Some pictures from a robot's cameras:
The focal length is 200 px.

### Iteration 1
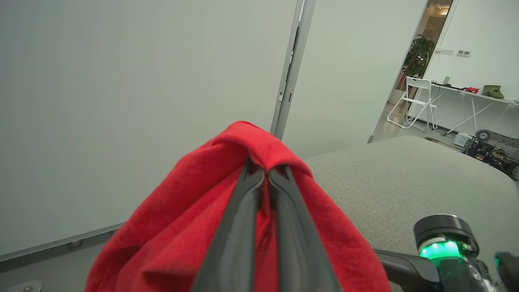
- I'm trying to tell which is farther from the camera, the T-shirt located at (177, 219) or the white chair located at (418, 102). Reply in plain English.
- Of the T-shirt located at (177, 219) and the white chair located at (418, 102), the more distant from the viewpoint is the white chair.
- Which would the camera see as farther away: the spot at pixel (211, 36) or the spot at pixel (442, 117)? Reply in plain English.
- Measured from the camera, the farther of the spot at pixel (211, 36) and the spot at pixel (442, 117) is the spot at pixel (442, 117).

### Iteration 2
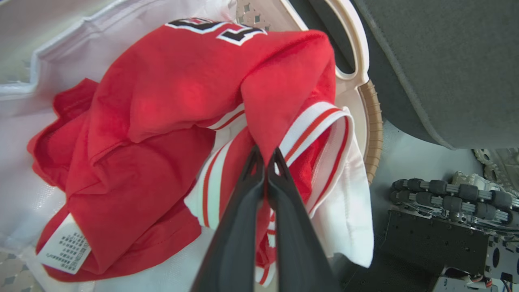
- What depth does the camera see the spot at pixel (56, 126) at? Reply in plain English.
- The z-distance from the camera to the spot at pixel (56, 126) is 13 cm.
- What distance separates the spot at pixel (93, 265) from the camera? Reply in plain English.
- The z-distance from the camera to the spot at pixel (93, 265) is 13 cm.
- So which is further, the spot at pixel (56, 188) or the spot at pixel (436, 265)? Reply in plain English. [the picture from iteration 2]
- Comparing the spot at pixel (436, 265) and the spot at pixel (56, 188), the more distant object is the spot at pixel (436, 265).
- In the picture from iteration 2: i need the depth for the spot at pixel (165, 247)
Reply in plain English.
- As far as I can tell, the spot at pixel (165, 247) is 16 cm from the camera.

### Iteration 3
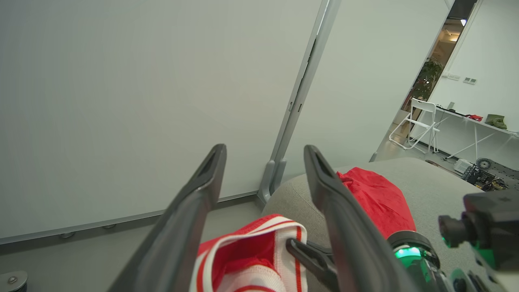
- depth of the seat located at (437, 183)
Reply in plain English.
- The range from the camera to the seat located at (437, 183) is 75 cm.
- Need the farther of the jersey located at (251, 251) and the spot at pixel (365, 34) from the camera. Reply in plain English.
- Of the jersey located at (251, 251) and the spot at pixel (365, 34), the one sitting further away is the spot at pixel (365, 34).
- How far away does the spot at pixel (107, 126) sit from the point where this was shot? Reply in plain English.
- Measured from the camera, the spot at pixel (107, 126) is 45 cm away.
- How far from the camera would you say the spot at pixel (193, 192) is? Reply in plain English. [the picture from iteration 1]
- The distance from the camera to the spot at pixel (193, 192) is 9 cm.
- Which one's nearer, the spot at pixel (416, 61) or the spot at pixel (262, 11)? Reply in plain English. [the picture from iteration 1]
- When the spot at pixel (416, 61) and the spot at pixel (262, 11) are compared by distance to the camera, the closer is the spot at pixel (262, 11).

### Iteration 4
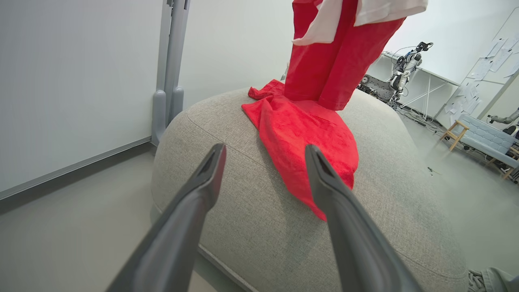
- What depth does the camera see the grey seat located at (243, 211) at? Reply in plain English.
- The grey seat located at (243, 211) is at a depth of 29 cm.
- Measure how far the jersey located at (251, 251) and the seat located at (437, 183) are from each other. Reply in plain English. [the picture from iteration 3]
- The 3D distance between the jersey located at (251, 251) and the seat located at (437, 183) comes to 93 cm.
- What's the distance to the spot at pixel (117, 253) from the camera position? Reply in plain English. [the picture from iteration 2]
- The z-distance from the camera to the spot at pixel (117, 253) is 14 cm.
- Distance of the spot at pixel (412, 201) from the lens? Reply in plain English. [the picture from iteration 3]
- The camera sees the spot at pixel (412, 201) at a depth of 55 cm.
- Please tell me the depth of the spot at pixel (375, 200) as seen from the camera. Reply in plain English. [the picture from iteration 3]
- The camera's distance to the spot at pixel (375, 200) comes out to 43 cm.
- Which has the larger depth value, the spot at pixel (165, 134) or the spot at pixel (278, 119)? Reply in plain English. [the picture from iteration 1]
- Of the pair the spot at pixel (165, 134) and the spot at pixel (278, 119), the one farther out is the spot at pixel (278, 119).
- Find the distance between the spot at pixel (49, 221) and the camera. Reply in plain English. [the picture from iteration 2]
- The z-distance from the camera to the spot at pixel (49, 221) is 13 cm.
